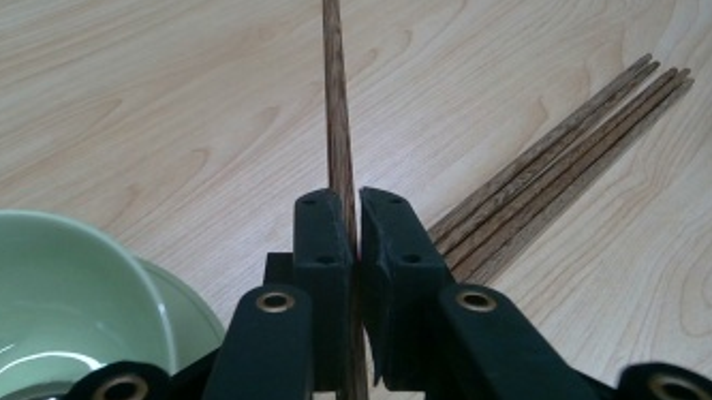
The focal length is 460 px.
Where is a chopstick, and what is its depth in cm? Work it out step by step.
Position in the image: (488, 227)
Opposite edges: (541, 139), (585, 189)
Span in the image = √((585 - 541)² + (189 - 139)²) = 67 px
True span ≈ 3.6 cm
Depth = focal length · true span / span in the image = 460 · 3.6 / 67 = 24.7 cm
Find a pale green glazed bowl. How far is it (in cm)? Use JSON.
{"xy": [3, 300], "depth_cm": 16.2}
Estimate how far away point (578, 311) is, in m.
0.21
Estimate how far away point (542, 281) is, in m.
0.22
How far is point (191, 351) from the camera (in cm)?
18.8
